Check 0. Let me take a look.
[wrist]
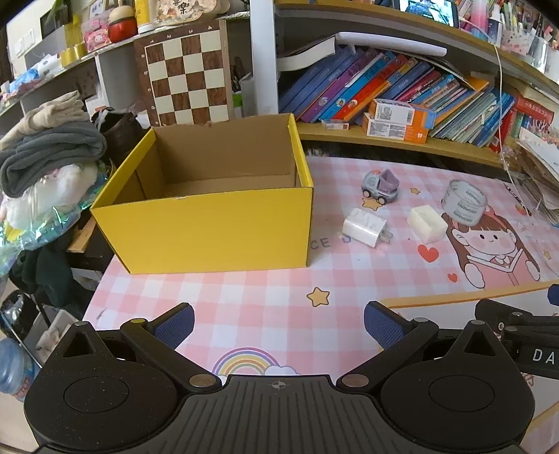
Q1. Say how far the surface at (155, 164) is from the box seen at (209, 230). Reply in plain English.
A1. Around 22.3 centimeters.

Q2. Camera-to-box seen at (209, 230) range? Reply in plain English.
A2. It's roughly 26.5 centimeters from the lens.

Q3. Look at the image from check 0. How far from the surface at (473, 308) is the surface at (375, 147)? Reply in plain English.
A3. Straight line: 54.3 centimeters.

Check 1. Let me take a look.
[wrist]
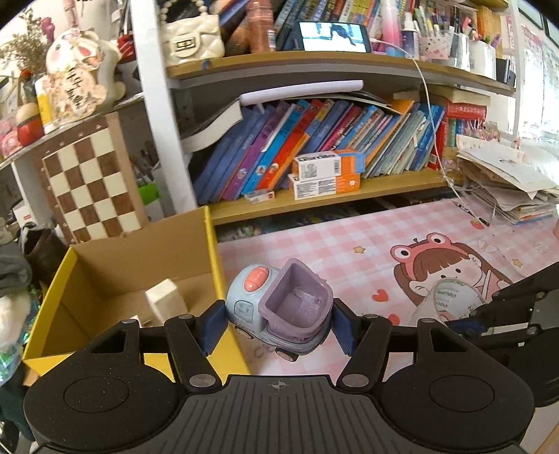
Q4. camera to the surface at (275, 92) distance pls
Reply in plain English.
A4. It's 36.2 centimeters away.

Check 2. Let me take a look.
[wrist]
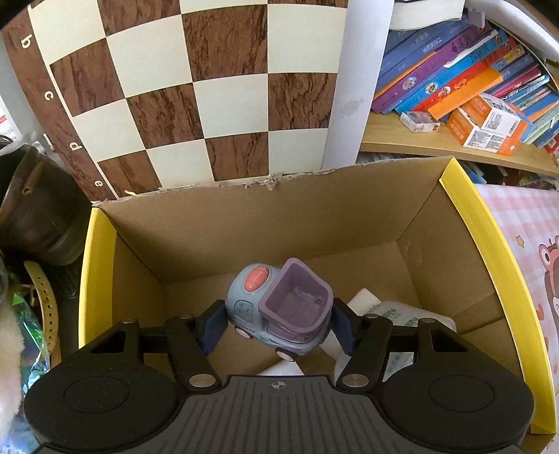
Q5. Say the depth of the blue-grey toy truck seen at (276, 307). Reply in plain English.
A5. Roughly 12.3 centimeters.

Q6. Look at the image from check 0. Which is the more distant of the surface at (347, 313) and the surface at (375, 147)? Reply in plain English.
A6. The surface at (375, 147), by depth.

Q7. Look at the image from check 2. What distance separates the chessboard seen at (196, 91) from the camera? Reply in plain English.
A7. Close to 9.2 centimeters.

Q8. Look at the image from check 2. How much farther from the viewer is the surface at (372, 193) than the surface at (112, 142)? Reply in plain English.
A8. I'd say 6.4 centimeters.

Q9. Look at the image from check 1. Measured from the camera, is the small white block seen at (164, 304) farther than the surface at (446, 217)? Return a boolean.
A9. False

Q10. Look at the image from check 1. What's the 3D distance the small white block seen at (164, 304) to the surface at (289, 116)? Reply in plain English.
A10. The distance is about 40.9 centimeters.

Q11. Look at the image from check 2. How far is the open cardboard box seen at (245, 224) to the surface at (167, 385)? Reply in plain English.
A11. approx 12.0 centimeters

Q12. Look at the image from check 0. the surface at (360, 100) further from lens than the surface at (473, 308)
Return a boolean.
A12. True

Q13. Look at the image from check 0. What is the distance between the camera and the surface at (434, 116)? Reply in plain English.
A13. About 45.3 centimeters.

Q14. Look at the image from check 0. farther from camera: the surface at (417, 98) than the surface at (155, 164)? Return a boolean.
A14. True

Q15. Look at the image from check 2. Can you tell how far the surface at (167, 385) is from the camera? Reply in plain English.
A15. Looks like 5.5 centimeters.

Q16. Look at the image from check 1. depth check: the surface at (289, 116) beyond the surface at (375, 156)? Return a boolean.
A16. False

